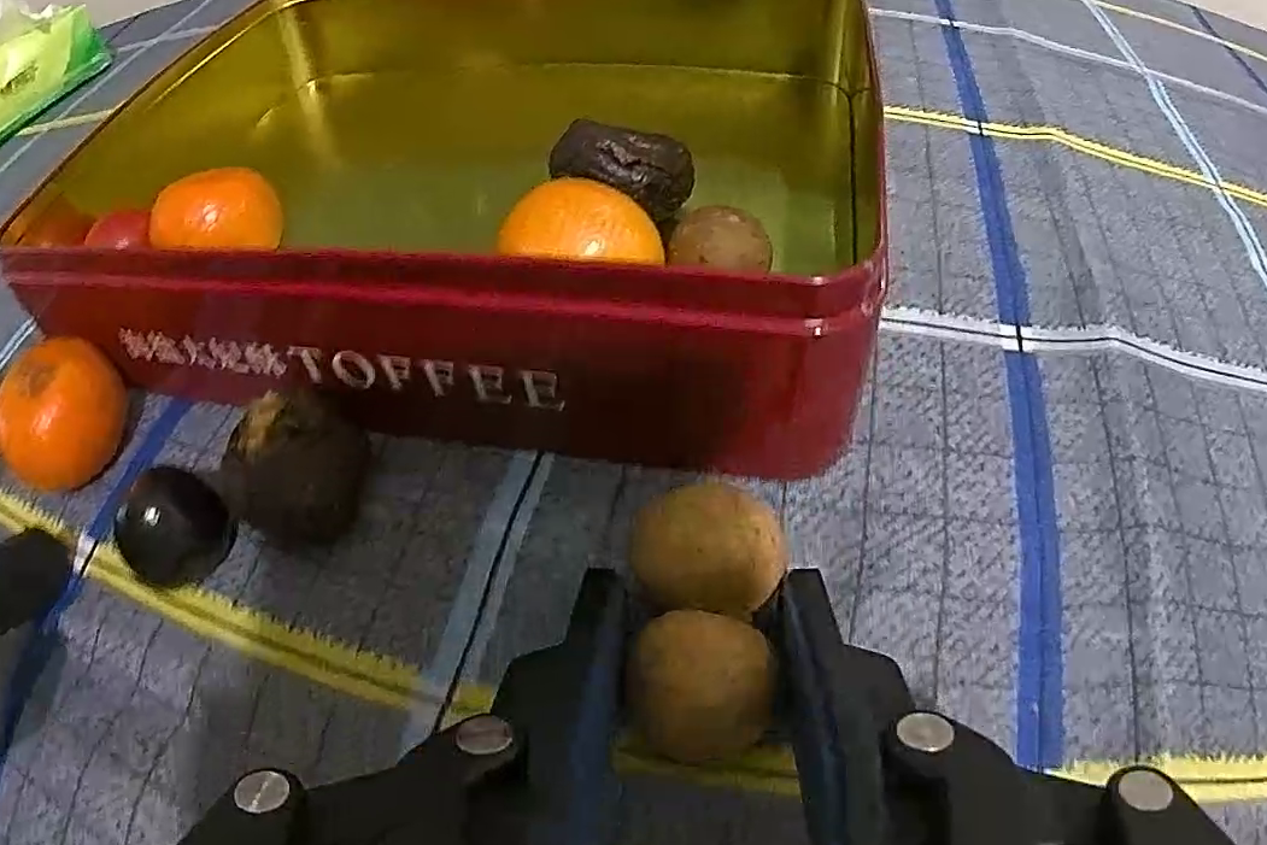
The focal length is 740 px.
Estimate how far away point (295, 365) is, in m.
0.141
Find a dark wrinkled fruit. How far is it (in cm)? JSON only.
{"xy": [623, 165], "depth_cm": 17.4}
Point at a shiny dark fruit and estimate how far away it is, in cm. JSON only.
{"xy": [171, 526], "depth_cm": 11.8}
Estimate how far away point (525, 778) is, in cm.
7.3
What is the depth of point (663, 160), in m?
0.180
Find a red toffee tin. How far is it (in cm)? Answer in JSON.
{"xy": [486, 361], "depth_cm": 13.1}
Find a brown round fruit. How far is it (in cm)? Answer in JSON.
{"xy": [701, 684], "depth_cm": 10.0}
